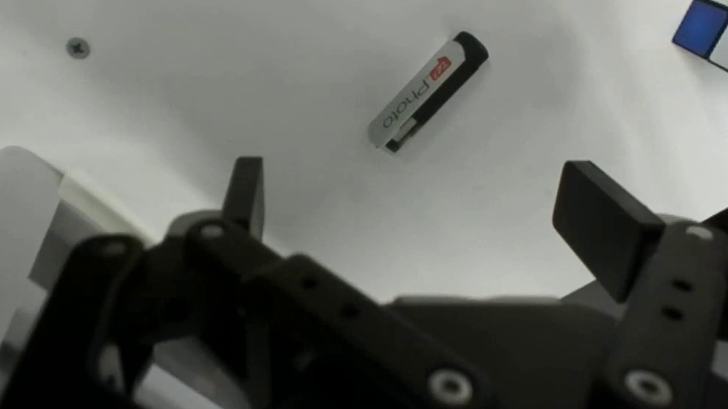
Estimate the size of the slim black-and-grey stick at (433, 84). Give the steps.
Actual size ≈ 5.7 cm
Endpoints: (376, 145), (477, 39)
Size in the image = √((477 - 376)² + (145 - 39)²) = 146 px
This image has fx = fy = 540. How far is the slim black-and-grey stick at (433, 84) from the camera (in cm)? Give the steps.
Depth = focal length × actual size / size in the image = 540 × 5.7 / 146 = 21.1 cm
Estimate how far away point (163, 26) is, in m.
0.194
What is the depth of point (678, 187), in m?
0.270
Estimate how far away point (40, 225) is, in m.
0.194
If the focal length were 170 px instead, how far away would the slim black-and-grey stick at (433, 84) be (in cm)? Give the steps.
Depth = focal length × actual size / size in the image = 170 × 5.7 / 146 = 6.6 cm
